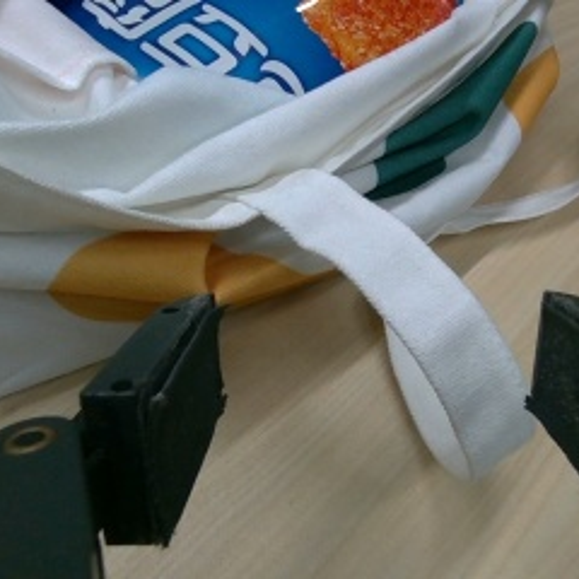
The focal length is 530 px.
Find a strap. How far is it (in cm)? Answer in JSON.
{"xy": [428, 331], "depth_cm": 12.6}
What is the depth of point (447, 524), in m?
0.17
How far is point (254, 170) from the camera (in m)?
0.15
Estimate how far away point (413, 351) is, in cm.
12.5
